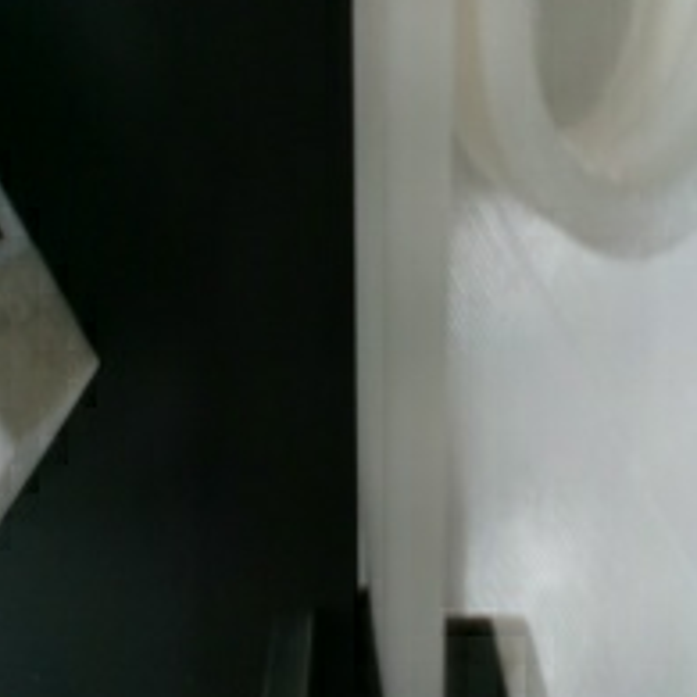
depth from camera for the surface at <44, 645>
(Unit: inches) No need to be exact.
Somewhere near 5 in.
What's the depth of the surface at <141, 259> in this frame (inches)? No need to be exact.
Around 5 in.
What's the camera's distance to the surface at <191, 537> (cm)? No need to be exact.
12 cm, roughly.
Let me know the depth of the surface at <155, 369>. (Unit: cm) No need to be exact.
Approximately 12 cm.
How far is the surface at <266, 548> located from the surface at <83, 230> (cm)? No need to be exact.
I'd say 5 cm.
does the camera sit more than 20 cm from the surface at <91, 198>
no
